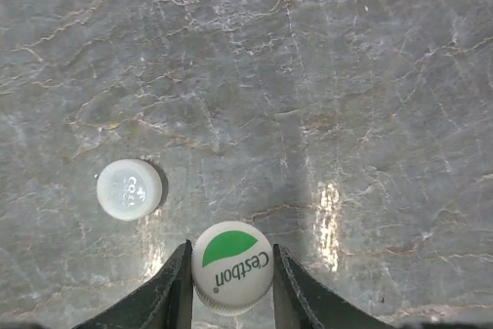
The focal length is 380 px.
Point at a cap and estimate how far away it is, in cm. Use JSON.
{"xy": [128, 183], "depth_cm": 19.7}
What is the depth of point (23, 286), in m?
0.222
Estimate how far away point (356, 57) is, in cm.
18.8
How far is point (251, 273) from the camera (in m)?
0.136
